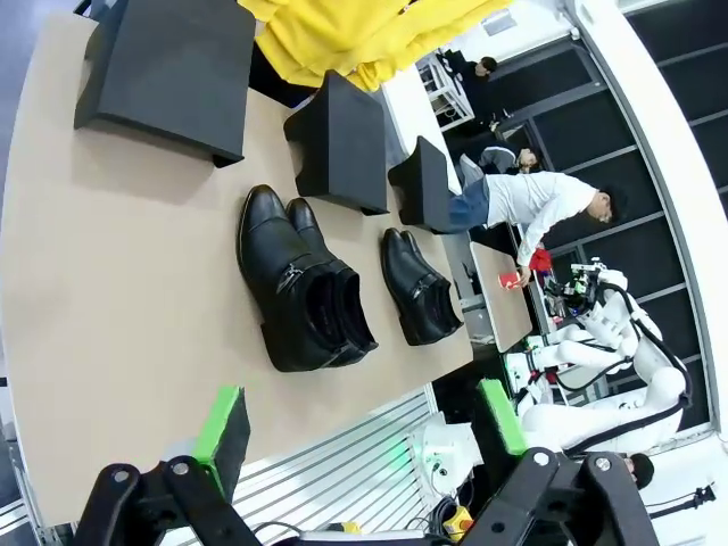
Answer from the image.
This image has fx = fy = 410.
The camera sees the point at column 543, row 97 at a depth of 4.00 m.
The point at column 167, row 484 is at a depth of 0.10 m.
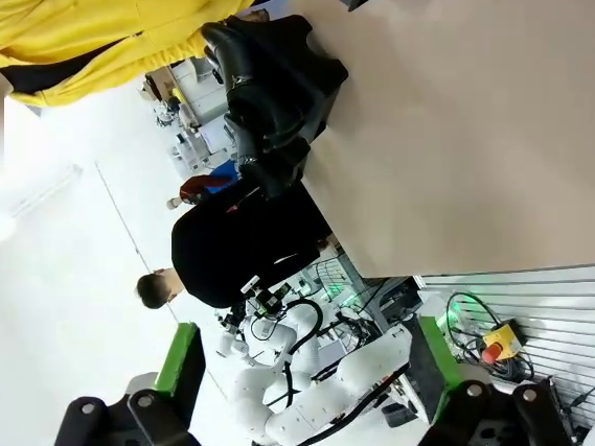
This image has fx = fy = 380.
The camera sees the point at column 564, row 107 at a depth of 0.27 m.
The point at column 15, row 426 is at a depth of 4.19 m.
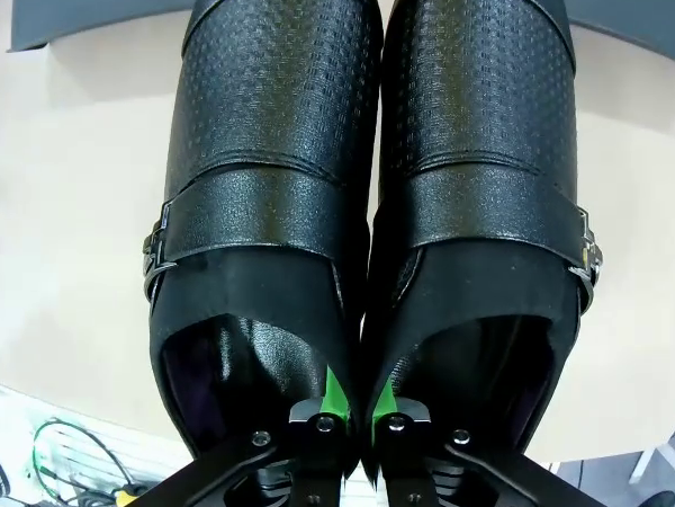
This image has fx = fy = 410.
The camera sees the point at column 455, row 219 at a depth of 0.10 m.
The point at column 645, row 179 is at a depth of 0.28 m.
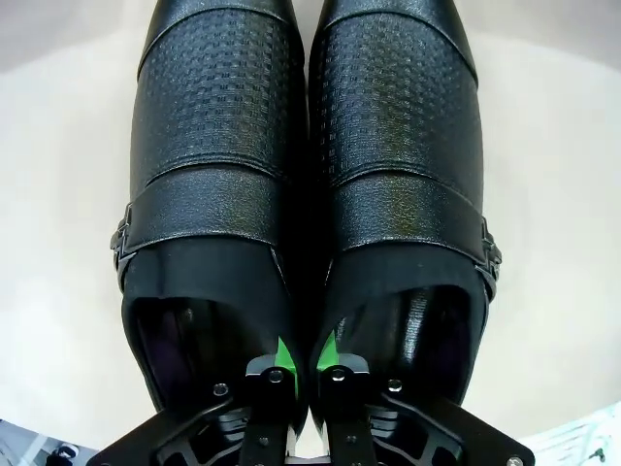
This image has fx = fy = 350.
The camera sees the point at column 498, row 413 at a depth of 0.23 m.
The point at column 38, row 123 is at a depth of 0.17 m.
